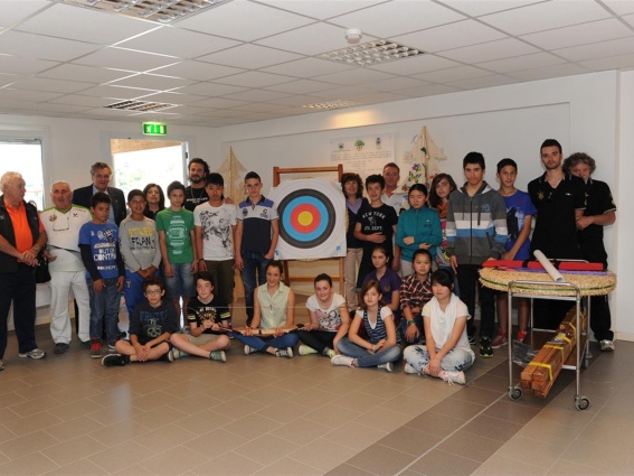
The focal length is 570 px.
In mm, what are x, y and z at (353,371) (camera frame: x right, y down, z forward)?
(304, 1098, 4709)

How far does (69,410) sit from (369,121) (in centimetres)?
477

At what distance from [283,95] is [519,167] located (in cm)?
262

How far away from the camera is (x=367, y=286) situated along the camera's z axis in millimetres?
4876

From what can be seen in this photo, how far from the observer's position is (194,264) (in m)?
5.70

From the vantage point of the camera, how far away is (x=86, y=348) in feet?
18.5

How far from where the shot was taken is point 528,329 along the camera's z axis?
545cm

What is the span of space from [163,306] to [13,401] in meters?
1.43

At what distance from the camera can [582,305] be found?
4985 mm

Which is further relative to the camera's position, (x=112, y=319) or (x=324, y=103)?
(x=324, y=103)

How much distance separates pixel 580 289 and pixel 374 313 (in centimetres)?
179

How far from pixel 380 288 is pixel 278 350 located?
42.4 inches

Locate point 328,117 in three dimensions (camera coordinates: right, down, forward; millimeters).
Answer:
(147, -1600, 7550)

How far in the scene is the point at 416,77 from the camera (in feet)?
17.9

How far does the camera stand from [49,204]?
7058 mm

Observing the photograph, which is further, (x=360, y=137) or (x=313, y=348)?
(x=360, y=137)

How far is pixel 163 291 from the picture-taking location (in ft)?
17.1

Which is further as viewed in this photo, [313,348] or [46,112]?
[46,112]

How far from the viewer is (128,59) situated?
4373mm

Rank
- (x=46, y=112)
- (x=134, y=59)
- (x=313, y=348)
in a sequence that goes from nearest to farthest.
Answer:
1. (x=134, y=59)
2. (x=313, y=348)
3. (x=46, y=112)

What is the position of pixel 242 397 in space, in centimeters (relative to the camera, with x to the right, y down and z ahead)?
(-55, 116, 415)

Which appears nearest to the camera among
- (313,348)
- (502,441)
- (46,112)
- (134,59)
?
(502,441)

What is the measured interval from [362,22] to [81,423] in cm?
319
